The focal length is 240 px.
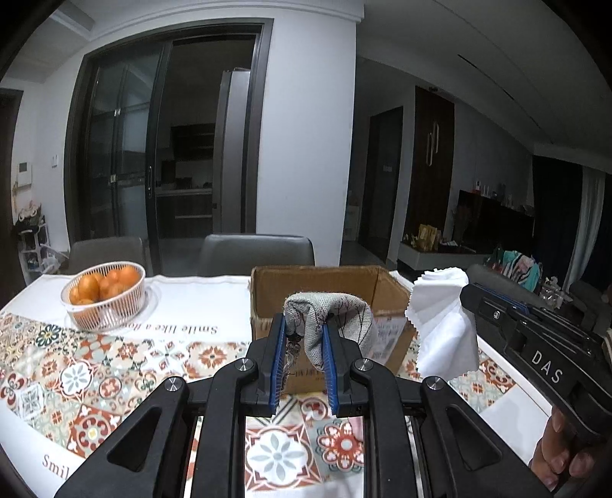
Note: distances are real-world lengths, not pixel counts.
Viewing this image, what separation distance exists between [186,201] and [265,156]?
2.198 meters

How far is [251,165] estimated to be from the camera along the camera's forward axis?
1.316 metres

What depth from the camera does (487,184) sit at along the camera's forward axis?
2.526 m

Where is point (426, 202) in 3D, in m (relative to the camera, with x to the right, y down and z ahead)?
(1.456, -0.682, 2.451)

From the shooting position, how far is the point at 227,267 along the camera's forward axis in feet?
2.312

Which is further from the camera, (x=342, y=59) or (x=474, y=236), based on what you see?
(x=474, y=236)

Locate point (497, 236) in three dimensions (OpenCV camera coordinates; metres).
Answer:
(2.815, -0.350, 2.543)

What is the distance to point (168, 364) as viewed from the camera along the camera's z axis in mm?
334

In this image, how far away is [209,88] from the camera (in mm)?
2536

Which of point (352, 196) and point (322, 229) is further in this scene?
point (352, 196)

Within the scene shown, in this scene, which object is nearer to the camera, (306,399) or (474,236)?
(306,399)

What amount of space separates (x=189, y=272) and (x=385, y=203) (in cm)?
254.6

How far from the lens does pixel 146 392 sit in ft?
0.867

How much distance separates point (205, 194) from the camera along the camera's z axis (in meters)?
2.999

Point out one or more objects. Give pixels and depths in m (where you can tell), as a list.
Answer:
- grey patterned cloth pouch [354,322]: 0.120 m
- open cardboard box [264,291]: 0.395 m
- patterned tablecloth [77,368]

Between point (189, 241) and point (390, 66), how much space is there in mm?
3300

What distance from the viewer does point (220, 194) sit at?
1.542 m

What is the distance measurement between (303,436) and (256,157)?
138.6 cm
